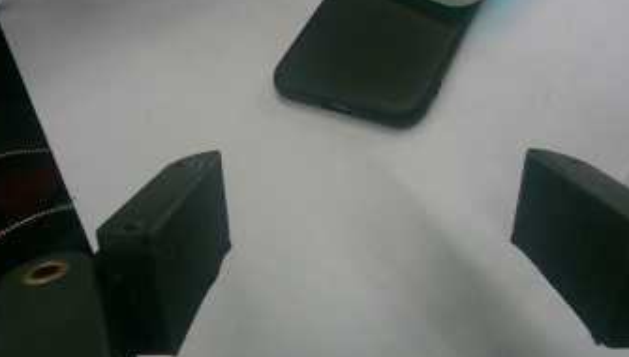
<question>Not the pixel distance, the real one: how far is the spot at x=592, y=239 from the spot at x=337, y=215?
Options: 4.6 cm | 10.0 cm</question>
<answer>10.0 cm</answer>
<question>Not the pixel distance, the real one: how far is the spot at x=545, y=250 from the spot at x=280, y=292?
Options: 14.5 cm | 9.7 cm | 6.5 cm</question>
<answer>9.7 cm</answer>
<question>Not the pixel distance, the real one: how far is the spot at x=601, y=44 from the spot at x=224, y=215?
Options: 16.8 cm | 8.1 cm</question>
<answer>16.8 cm</answer>
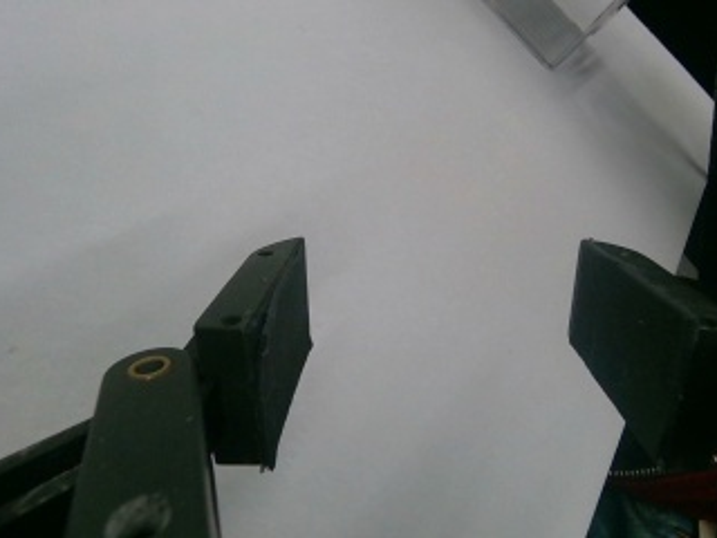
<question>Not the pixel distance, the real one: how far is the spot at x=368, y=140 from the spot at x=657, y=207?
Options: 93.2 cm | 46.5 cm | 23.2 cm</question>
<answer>23.2 cm</answer>
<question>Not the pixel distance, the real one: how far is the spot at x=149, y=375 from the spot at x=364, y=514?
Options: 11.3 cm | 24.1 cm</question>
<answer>11.3 cm</answer>
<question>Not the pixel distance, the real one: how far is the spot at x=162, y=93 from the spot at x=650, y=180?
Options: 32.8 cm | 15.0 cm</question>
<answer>32.8 cm</answer>
